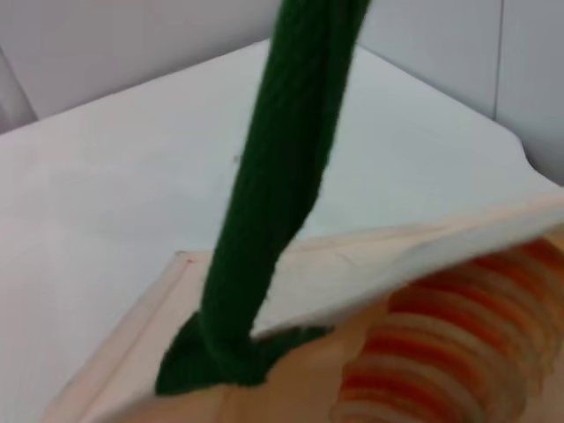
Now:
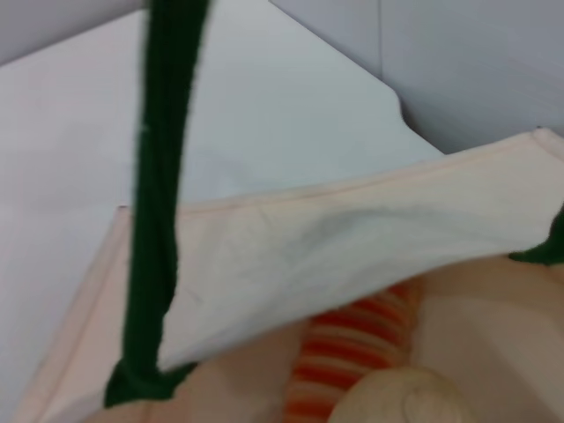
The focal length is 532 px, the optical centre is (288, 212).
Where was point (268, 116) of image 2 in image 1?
[364, 156]
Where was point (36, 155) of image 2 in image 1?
[114, 190]
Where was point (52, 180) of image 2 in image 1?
[130, 215]
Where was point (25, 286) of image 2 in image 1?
[97, 328]
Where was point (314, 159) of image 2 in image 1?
[422, 201]
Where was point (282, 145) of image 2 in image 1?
[382, 186]
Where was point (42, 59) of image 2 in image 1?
[124, 99]
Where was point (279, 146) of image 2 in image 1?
[379, 187]
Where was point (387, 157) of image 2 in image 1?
[511, 201]
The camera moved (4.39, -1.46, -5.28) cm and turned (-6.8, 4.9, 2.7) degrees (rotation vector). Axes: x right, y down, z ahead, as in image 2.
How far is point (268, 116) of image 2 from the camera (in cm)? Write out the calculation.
In image 1: (364, 156)
Lens distortion: small
Without the rotation = (364, 156) rotated by (6.8, -4.9, -2.7) degrees = (315, 89)
Parallax in x = 315 - 268 = 47 px
Pixels from centre = 315 - 288 = 27 px
Depth = (focal length · move right - pixels from centre · move ahead) / parallax = (532 · 4.39 - 27 · (-5.28)) / 47 = (2335.48 - (-142.56)) / 47 = 2478.04 / 47 = 52.7 cm
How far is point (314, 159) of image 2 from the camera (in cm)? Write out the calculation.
In image 1: (422, 201)
Lens distortion: small
Without the rotation = (422, 201) rotated by (6.8, -4.9, -2.7) degrees = (373, 133)
Parallax in x = 373 - 314 = 59 px
Pixels from centre = 373 - 288 = 85 px
Depth = (focal length · move right - pixels from centre · move ahead) / parallax = (532 · 4.39 - 85 · (-5.28)) / 59 = (2335.48 - (-448.8)) / 59 = 2784.28 / 59 = 47.2 cm
